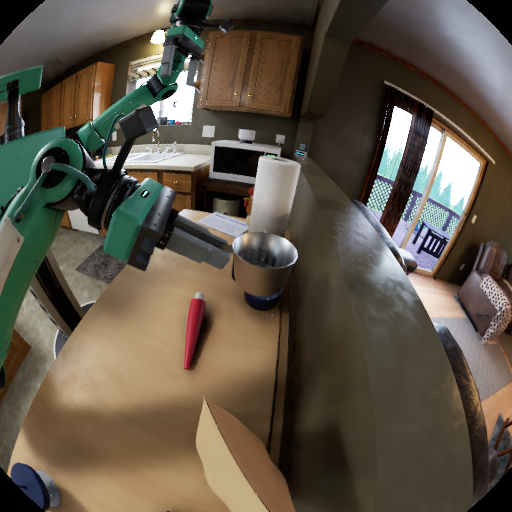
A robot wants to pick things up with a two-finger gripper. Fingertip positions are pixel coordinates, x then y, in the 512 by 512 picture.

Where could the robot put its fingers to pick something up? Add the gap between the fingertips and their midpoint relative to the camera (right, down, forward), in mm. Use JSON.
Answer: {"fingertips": [[181, 328], [206, 332]], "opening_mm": 47, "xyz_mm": [-115, 138, 341]}

